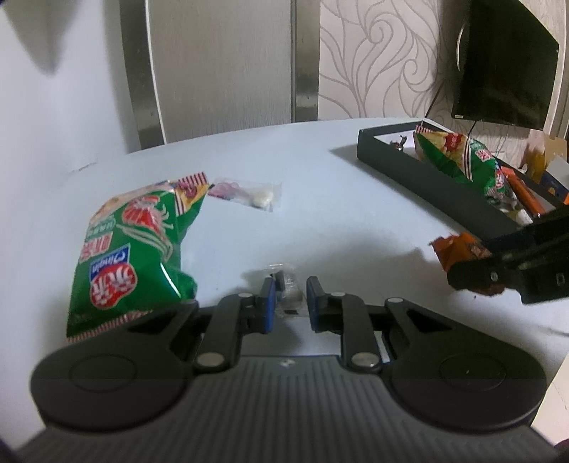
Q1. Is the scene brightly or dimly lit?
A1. Brightly lit

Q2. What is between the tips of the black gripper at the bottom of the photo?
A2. A small clear-wrapped item

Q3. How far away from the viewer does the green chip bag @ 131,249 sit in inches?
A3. Its depth is about 5.2 inches.

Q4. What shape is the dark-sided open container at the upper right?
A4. It looks like a rectangular box or tray with straight sides.

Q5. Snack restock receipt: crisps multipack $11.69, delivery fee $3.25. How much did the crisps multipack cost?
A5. The crisps multipack cost $11.69.

